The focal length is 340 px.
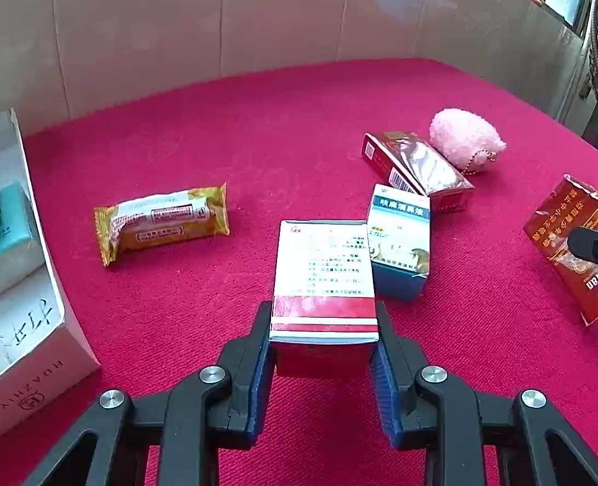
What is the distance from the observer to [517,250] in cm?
21.1

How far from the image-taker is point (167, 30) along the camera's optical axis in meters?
0.31

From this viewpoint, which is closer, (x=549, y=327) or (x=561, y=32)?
(x=549, y=327)

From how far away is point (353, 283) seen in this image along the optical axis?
105 mm

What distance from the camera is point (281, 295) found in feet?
0.34

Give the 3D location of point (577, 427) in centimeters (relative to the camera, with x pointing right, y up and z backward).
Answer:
(15.0, -10.4, -11.7)

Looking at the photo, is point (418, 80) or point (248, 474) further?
point (418, 80)

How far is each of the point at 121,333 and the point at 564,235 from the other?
10.51 inches

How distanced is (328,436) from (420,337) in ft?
0.23

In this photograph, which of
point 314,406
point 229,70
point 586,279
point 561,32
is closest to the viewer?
point 314,406

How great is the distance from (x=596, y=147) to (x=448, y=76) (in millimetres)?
1746

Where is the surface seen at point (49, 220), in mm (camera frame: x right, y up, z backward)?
(-181, 14, -194)

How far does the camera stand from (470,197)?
25.0 cm

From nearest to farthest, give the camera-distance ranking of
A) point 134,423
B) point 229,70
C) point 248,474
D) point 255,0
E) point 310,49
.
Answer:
1. point 134,423
2. point 248,474
3. point 255,0
4. point 229,70
5. point 310,49

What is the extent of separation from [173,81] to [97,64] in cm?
10.1

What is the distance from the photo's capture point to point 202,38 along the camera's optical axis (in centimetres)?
33.8

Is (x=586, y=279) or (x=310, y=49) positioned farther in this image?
(x=310, y=49)

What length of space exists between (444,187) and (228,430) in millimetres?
209

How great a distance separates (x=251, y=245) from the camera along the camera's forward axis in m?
0.20

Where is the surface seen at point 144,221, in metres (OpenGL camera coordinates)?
(-0.086, 0.012, -0.174)

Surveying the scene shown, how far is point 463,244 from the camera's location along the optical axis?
212 mm

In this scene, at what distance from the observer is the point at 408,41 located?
530 mm

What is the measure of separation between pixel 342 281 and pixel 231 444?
0.06m
